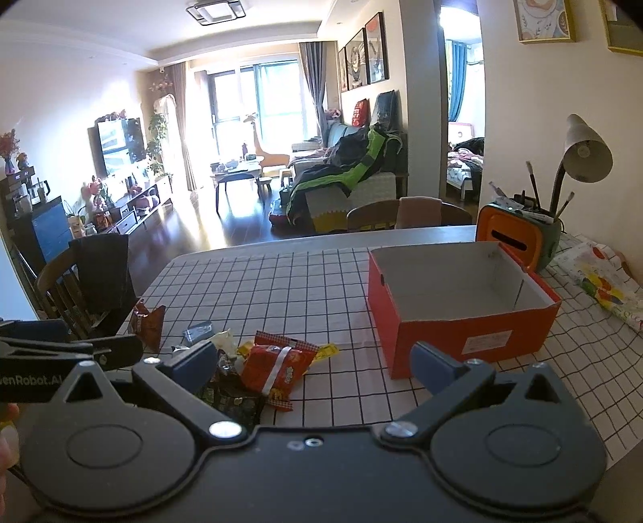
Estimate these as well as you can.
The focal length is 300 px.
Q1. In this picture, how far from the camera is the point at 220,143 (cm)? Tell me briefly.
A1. The point at 220,143 sits 432.8 cm from the camera.

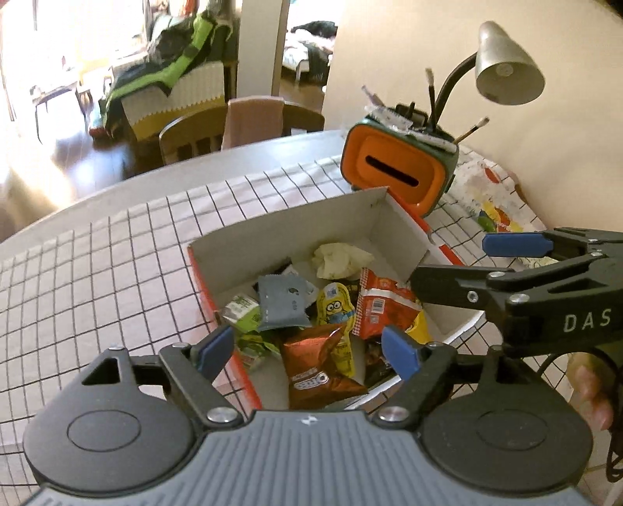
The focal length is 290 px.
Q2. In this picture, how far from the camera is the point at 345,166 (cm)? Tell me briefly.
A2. The point at 345,166 sits 50.8 cm from the camera.

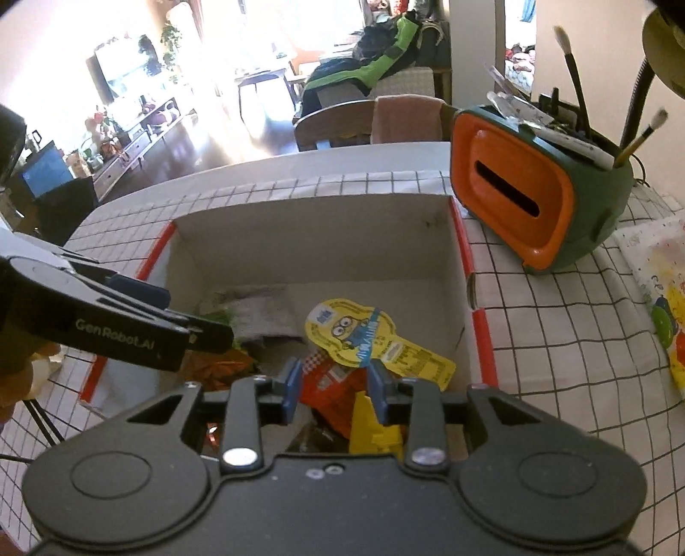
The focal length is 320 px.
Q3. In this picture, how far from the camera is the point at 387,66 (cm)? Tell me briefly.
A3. The point at 387,66 sits 141.9 cm from the camera.

